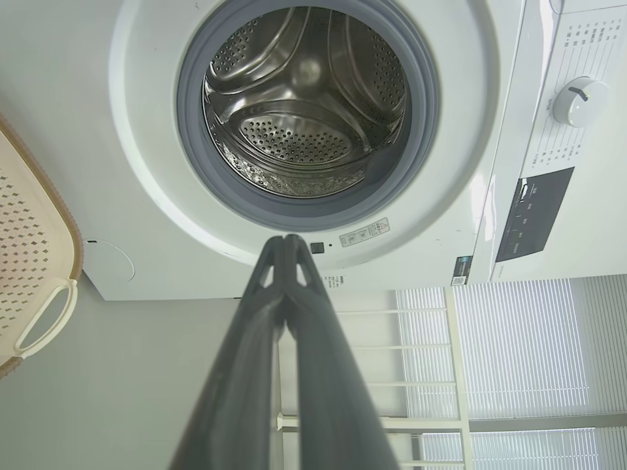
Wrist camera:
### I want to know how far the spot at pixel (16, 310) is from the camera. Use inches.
Approximately 15.3 inches.

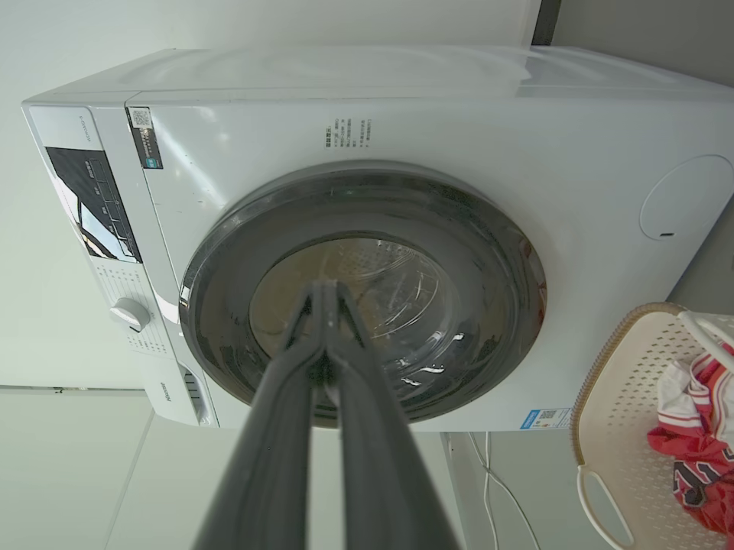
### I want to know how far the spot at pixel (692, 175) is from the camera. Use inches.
Approximately 18.5 inches.

